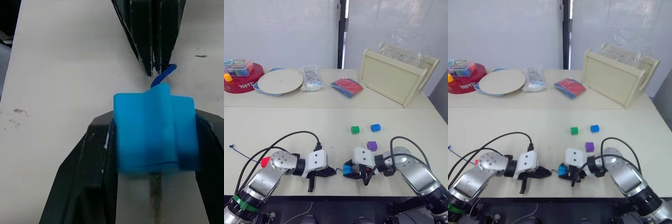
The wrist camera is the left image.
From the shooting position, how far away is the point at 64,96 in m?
0.11

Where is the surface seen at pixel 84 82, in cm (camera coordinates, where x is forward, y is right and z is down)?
(11.4, -1.4, -1.5)

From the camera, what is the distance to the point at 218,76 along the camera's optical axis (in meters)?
0.11

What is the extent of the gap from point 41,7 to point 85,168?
11.0cm

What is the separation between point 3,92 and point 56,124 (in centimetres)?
3.4

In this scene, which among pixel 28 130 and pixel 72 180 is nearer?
pixel 72 180

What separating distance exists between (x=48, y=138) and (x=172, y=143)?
2.29 inches

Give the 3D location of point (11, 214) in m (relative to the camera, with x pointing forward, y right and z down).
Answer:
(0.095, -0.040, 0.041)

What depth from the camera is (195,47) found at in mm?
115

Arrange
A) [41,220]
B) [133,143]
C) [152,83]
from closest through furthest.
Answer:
1. [41,220]
2. [133,143]
3. [152,83]

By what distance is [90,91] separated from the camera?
0.11 m

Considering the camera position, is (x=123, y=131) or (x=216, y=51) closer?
(x=123, y=131)

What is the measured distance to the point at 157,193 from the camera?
0.09 meters

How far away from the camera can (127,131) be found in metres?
0.08

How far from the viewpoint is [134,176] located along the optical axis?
0.10m

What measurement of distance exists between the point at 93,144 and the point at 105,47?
6.6 cm

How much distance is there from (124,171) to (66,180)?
0.02 meters

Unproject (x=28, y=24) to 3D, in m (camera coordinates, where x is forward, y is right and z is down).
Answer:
(0.131, -0.048, -0.050)

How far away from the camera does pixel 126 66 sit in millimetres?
115

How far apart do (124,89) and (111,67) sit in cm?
1.4

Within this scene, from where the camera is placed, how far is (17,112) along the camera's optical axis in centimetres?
11.2

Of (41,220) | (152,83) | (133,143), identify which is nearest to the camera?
(41,220)
